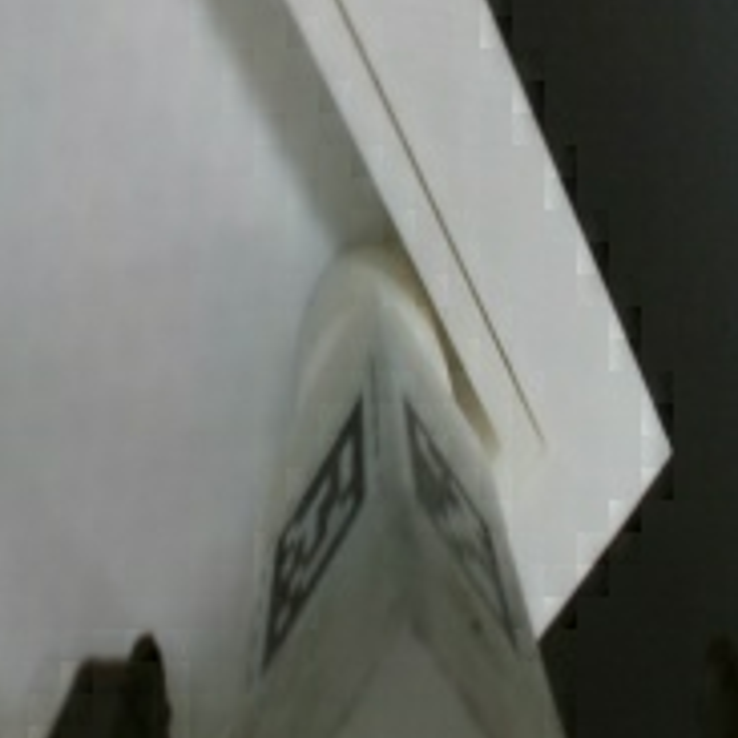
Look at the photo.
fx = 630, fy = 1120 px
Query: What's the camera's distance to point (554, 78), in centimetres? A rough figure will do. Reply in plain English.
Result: Close to 15 cm.
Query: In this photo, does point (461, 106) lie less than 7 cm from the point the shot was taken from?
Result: nope
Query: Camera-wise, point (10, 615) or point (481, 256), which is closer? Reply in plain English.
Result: Point (481, 256).
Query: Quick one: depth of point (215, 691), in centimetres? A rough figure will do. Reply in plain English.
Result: The camera is 17 cm from point (215, 691).
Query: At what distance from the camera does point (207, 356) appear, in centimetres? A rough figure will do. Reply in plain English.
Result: Estimated at 15 cm.
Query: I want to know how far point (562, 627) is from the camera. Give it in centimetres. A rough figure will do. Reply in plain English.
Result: 18 cm.
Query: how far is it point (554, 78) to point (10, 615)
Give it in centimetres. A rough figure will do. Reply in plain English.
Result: About 15 cm, straight-line.
